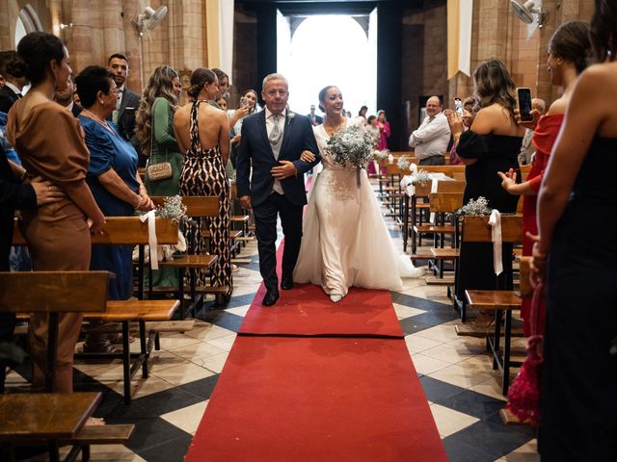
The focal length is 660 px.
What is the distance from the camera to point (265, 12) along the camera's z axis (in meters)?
24.7

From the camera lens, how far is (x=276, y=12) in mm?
24469

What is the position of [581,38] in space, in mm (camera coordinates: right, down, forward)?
(1327, -934, 3201)

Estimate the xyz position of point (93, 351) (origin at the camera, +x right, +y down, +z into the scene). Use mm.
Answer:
(-1550, 870, 4742)

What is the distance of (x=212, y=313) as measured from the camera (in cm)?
596

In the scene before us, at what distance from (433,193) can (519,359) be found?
2.53 m

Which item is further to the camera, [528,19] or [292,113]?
[528,19]

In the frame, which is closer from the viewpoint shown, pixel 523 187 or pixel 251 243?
pixel 523 187

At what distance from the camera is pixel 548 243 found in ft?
7.30

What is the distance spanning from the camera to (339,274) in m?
6.32

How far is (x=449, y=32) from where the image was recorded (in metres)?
15.4

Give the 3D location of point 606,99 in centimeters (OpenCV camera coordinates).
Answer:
(88, -39, 195)

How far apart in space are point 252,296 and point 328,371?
226cm

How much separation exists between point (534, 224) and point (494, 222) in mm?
687

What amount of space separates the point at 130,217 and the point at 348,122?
269cm

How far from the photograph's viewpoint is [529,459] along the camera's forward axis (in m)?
3.23

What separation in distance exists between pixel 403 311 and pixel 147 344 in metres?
2.33

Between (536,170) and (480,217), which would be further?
(480,217)

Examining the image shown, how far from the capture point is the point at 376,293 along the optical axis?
655 cm

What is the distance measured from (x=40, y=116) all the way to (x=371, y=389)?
2472 millimetres

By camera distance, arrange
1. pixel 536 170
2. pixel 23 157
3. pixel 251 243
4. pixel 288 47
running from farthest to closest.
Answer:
1. pixel 288 47
2. pixel 251 243
3. pixel 536 170
4. pixel 23 157

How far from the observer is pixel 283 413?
3.76m

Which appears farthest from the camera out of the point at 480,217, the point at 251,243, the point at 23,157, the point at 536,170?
the point at 251,243
